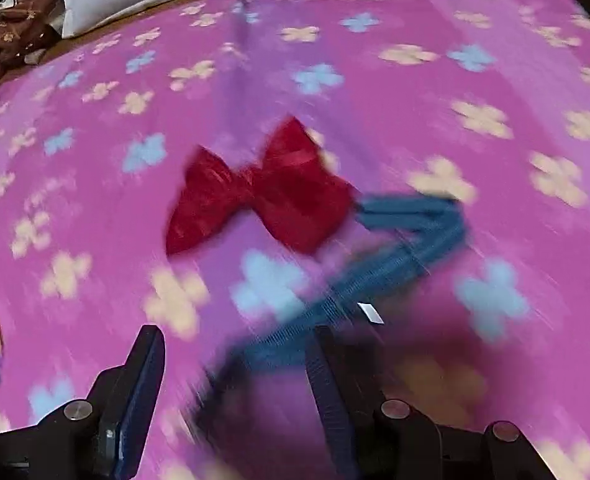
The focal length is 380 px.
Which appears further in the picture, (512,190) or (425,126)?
(425,126)

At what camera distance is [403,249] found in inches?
6.94

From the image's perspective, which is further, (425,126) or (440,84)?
(440,84)

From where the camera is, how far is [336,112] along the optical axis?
260 mm

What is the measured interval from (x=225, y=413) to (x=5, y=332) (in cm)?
17.3

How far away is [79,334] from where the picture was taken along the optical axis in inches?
7.66

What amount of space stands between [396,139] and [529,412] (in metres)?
0.176

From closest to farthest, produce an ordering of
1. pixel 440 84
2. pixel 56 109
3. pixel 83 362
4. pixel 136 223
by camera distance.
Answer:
pixel 83 362
pixel 136 223
pixel 440 84
pixel 56 109

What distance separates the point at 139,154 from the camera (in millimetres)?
275

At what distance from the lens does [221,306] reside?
0.628 ft

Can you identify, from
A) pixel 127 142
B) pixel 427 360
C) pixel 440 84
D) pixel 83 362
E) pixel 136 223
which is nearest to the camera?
pixel 427 360

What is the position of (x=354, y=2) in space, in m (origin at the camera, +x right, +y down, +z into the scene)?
(0.077, -0.260, 0.363)

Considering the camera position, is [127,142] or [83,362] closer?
[83,362]

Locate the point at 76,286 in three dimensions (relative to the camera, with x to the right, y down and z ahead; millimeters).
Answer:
(-138, 30, 214)

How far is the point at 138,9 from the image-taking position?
592 mm

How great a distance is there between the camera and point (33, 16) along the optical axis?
554 mm

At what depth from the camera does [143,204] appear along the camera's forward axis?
0.243 metres

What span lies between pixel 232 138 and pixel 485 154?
17.3 cm

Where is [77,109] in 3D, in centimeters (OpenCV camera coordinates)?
(-23.0, -14.4, 34.8)

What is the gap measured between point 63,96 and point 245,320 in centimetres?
38.6

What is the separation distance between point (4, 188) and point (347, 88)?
1.102 ft

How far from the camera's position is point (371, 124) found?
247mm

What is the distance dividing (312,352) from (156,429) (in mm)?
106
